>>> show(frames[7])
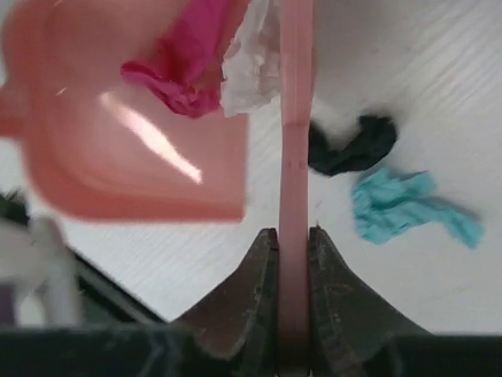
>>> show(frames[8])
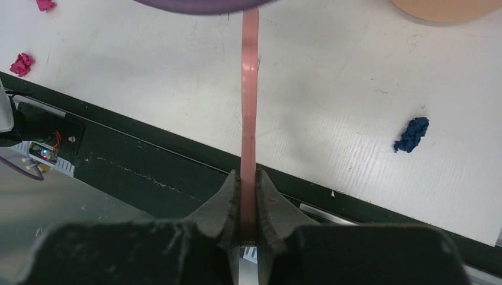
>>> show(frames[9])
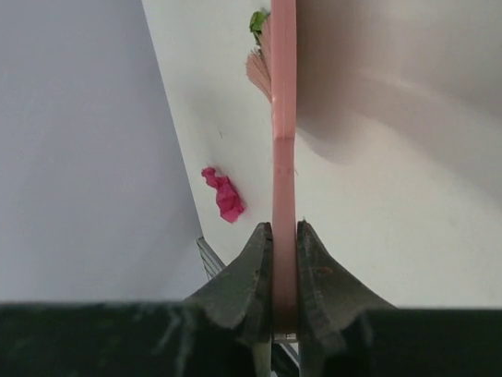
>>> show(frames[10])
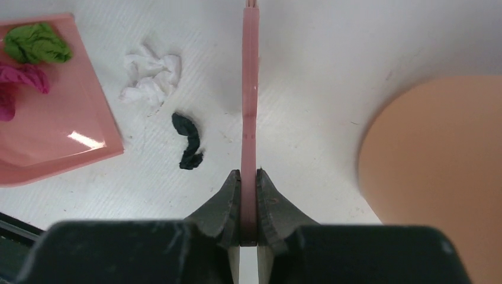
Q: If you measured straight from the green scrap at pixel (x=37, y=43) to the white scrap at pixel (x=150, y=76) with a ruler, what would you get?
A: 4.0 in
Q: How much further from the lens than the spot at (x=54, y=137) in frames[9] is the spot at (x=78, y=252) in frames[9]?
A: 3.7 in
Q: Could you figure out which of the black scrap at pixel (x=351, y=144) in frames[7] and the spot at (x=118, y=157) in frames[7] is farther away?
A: The spot at (x=118, y=157) in frames[7]
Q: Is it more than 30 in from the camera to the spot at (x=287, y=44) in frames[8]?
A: No
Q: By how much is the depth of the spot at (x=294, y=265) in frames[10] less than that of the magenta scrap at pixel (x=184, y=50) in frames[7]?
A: 9.5 in
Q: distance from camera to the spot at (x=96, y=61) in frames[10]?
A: 10.2 in
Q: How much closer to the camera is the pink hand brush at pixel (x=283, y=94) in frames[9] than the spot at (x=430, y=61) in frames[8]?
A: 9.5 in
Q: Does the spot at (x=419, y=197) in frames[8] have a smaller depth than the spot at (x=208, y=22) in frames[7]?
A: No
